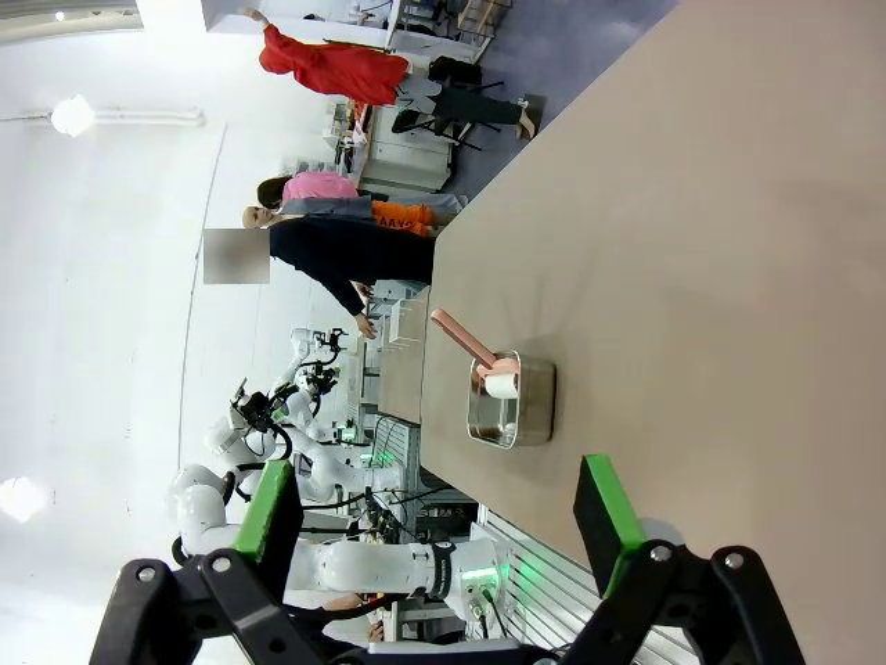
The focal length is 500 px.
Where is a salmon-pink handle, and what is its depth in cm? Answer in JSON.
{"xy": [453, 329], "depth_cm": 68.0}
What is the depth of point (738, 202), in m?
0.354
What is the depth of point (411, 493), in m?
2.071
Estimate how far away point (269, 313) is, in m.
4.841
